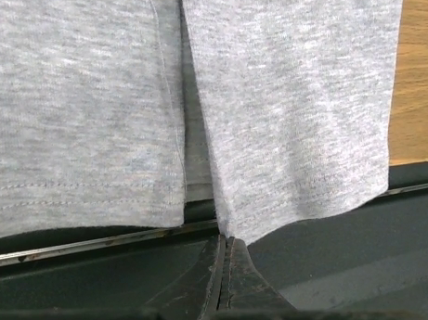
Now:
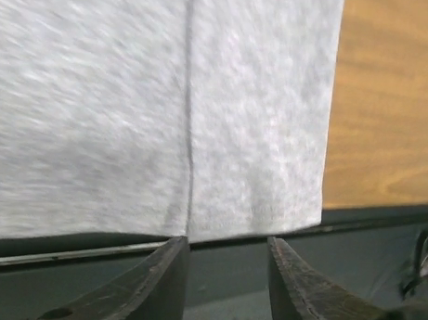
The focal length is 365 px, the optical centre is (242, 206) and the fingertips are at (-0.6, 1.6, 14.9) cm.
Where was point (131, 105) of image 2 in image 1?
[71, 31]
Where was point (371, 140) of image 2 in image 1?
out of view
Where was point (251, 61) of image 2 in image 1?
out of view
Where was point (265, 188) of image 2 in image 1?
[309, 150]
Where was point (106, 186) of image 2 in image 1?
[52, 163]
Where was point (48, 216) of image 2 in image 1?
out of view
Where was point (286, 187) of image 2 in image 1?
[339, 145]
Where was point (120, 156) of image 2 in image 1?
[66, 115]
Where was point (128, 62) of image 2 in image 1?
out of view
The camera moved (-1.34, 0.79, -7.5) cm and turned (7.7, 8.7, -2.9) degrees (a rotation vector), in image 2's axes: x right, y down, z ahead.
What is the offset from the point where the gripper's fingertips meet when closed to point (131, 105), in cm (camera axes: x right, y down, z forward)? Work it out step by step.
In image 1: (71, 31)
Lens distortion: small
Without the rotation = (71, 31) rotated by (-7.7, -8.7, 2.9) degrees = (19, 66)
Shift in x = 19 - 131 = -112 px
Pixels from centre = 19 - 242 = -223 px
Depth = (focal length * move right - pixels from centre * move ahead) / shift = (365 * (-1.34) - (-223) * (-7.5)) / (-112) = (-489.1 - 1672.5) / (-112) = -2161.6 / (-112) = 19.3 cm
Right of the camera = (x - centre x) * depth / focal length = (131 - 242) * 19.3 / 365 = -5.9 cm
Down from the camera = (y - centre y) * depth / focal length = (105 - 206) * 19.3 / 365 = -5.3 cm
Offset = (right, down, depth) - fingertips = (-5.9, -5.3, 19.3) - (-0.6, 1.6, 14.9) = (-5.3, -6.9, 4.4) cm
Between the fingers? no
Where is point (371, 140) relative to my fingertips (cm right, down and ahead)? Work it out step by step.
In image 1: out of view, so can't triangulate
Depth ~ 30.0 cm
Right of the camera = (x - centre x) * depth / focal length = (371 - 242) * 30.0 / 365 = 10.6 cm
Down from the camera = (y - centre y) * depth / focal length = (140 - 206) * 30.0 / 365 = -5.4 cm
Offset = (right, down, depth) - fingertips = (10.6, -5.4, 30.0) - (-0.6, 1.6, 14.9) = (11.2, -7.0, 15.1) cm
Between the fingers? no
